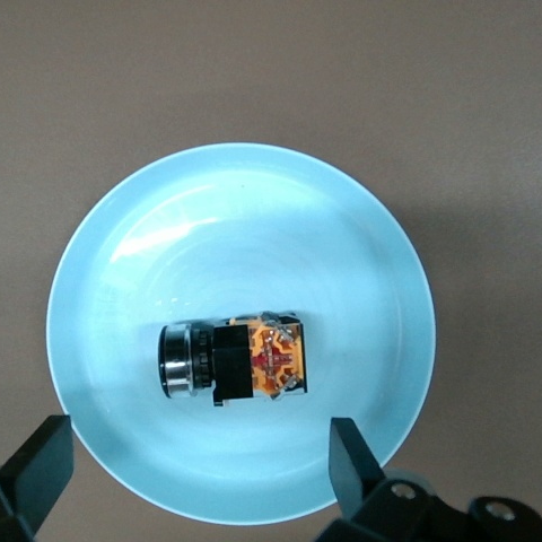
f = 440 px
1. What distance lies between the orange switch and the tips of the gripper?
approximately 4.8 centimeters
2. How big is the sideways gap from the hand to the light blue plate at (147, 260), and which way?
left: 3.1 centimeters
3. What's the along-axis gap between the gripper tips and the light blue plate?
approximately 6.3 centimeters
